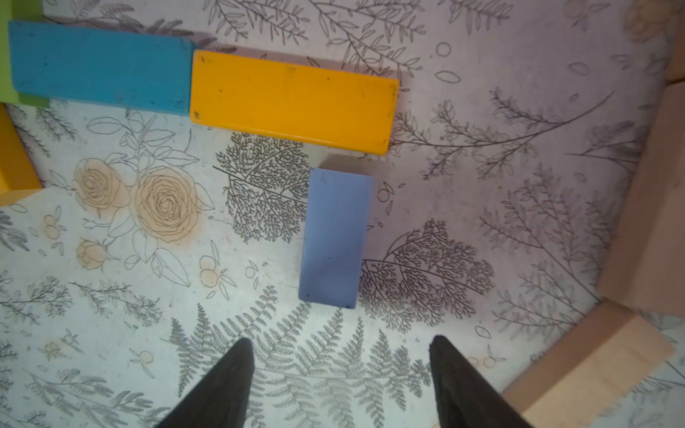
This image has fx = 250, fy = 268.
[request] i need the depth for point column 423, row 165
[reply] It's 12.2 centimeters away.
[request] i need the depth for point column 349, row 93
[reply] It's 10.6 centimeters away.
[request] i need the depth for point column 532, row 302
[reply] It's 12.8 centimeters away.
